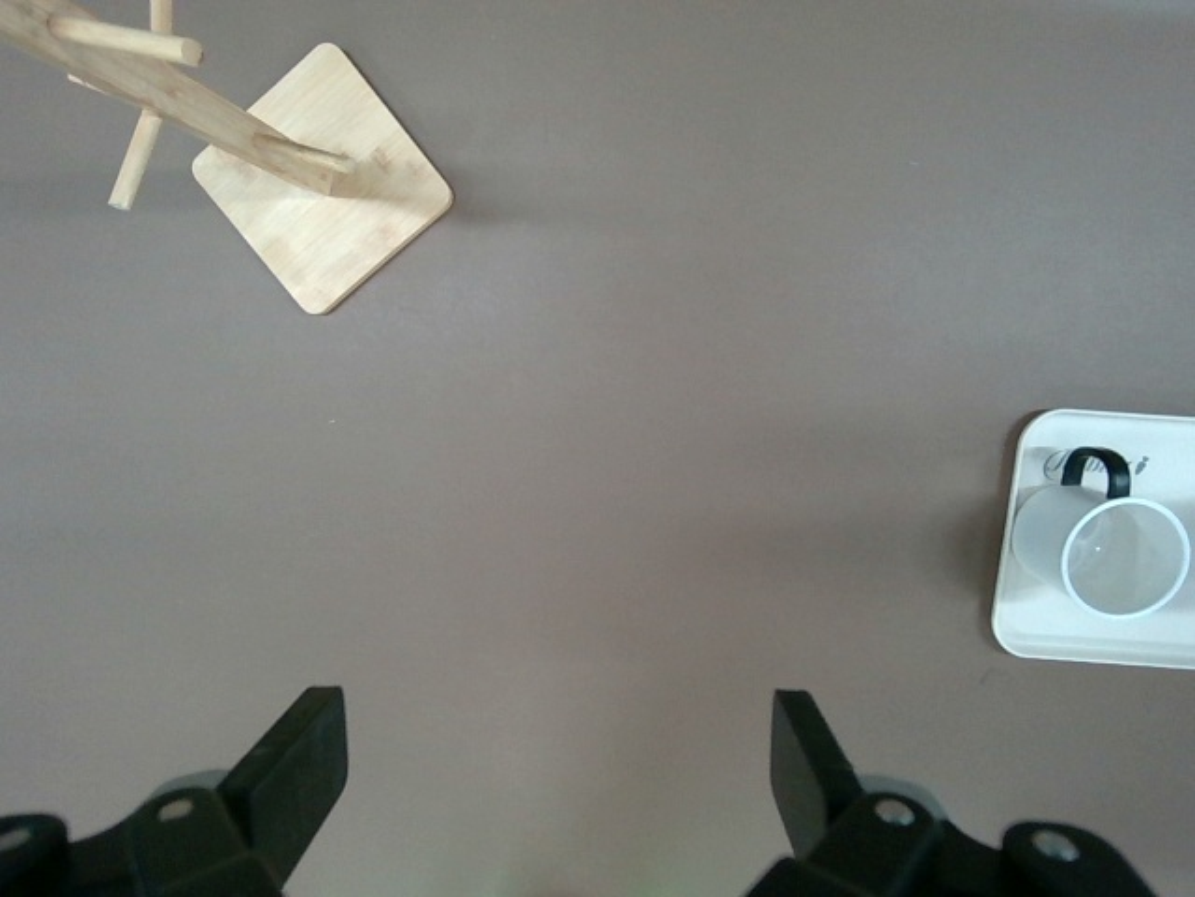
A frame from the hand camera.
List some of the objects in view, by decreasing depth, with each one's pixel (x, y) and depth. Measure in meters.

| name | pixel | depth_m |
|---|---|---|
| white tray | [1029, 619] | 0.636 |
| white mug | [1119, 554] | 0.613 |
| wooden mug rack | [318, 176] | 0.548 |

